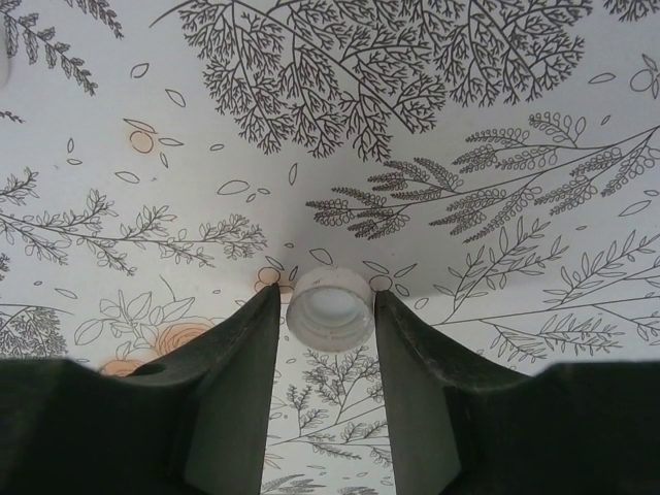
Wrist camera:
Compared with point (x=477, y=345), is point (x=563, y=59) closer to the camera?
[1] No [2] Yes
-> 2
does the camera sit more than 6 cm from point (x=124, y=199)
[1] No [2] Yes
-> 2
Depth reading at point (x=397, y=150)?
[1] 19.9 cm [2] 12.5 cm [3] 31.5 cm
-> 2
At what distance from the camera does point (x=310, y=460) appear?
[1] 20.5 cm [2] 10.6 cm
-> 1
quick q: point (x=188, y=55) under 6 cm from the cam?
[1] No [2] Yes
-> 1
How far does the camera sit from point (x=377, y=44)?
[1] 11.1 cm [2] 18.1 cm
-> 1
